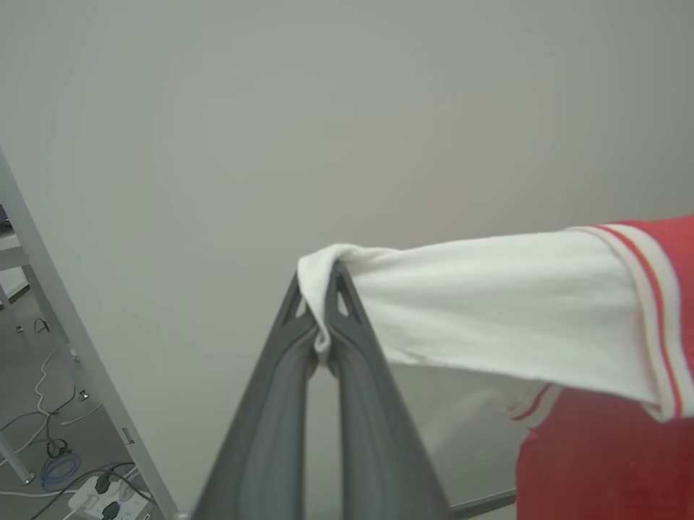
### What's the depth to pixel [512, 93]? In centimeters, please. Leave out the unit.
41.3

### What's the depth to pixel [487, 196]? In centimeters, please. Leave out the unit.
45.6

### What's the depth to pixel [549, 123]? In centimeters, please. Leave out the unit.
43.9

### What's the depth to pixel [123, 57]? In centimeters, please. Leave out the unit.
31.1

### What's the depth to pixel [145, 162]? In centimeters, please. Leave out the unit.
35.3

